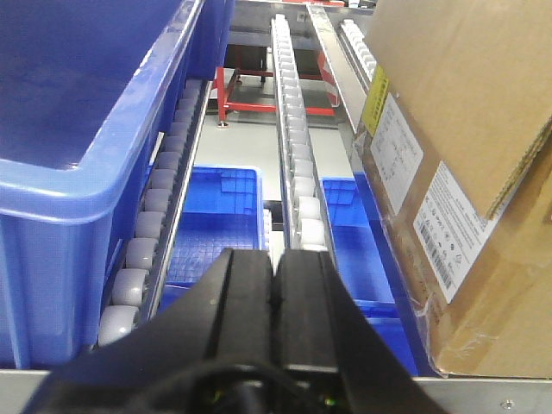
Given pixel [498, 180] and the white roller track located at [293, 147], return the one closer to the camera. -> Pixel [498, 180]
Given the large blue bin located at [78, 129] and pixel [164, 74], return the one closer to the camera. -> Pixel [164, 74]
Given pixel [292, 290] and pixel [47, 298], return the one closer to the camera. -> Pixel [292, 290]
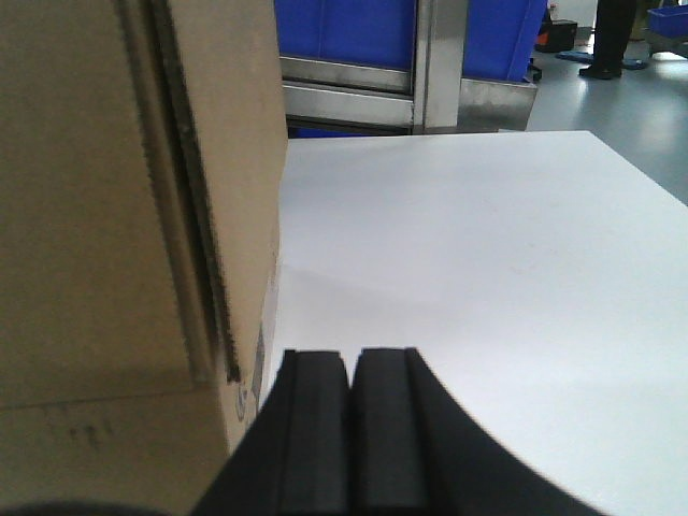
Given the worktop located at [484, 247] and the shelf located at [419, 65], return the one closer to the camera. -> The worktop
Given pixel [460, 312] and the box located at [87, 194], return the one closer to the camera. -> The box located at [87, 194]
Given pixel [439, 157] and pixel [301, 269], return the one closer to the camera. -> Pixel [301, 269]
